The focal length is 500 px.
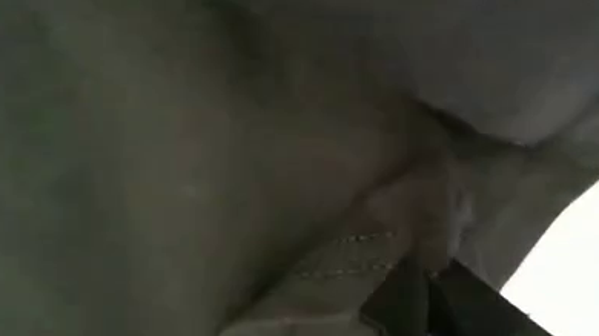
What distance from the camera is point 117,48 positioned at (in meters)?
0.121

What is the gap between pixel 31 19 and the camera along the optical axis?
0.119 metres

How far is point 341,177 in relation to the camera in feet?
0.418

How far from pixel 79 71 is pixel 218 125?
3.2 centimetres

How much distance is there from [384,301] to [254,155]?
0.195 feet

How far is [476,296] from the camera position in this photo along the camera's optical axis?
3.04 inches

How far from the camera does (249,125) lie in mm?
125

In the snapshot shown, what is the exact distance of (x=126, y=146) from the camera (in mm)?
124

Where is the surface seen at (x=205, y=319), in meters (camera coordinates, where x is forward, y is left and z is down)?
(0.129, 0.023, 0.039)

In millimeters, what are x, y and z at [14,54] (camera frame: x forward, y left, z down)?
(120, 62, -25)

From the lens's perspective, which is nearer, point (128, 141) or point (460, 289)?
point (460, 289)

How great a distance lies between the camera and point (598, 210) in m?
0.152

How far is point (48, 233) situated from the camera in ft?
0.418

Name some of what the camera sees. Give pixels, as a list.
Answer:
- stitched hem (343, 263)
